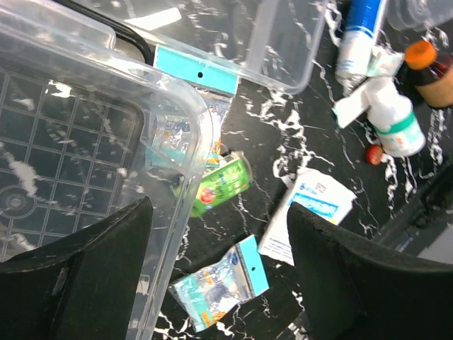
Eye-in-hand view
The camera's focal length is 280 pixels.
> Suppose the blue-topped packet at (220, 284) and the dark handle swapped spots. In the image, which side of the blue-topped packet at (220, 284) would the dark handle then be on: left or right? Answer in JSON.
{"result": "right"}
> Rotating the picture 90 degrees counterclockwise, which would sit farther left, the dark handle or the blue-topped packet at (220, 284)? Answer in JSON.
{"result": "the dark handle"}
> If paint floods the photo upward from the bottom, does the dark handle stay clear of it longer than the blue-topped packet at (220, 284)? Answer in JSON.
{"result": "yes"}
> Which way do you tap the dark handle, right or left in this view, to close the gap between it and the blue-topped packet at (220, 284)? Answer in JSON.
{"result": "right"}
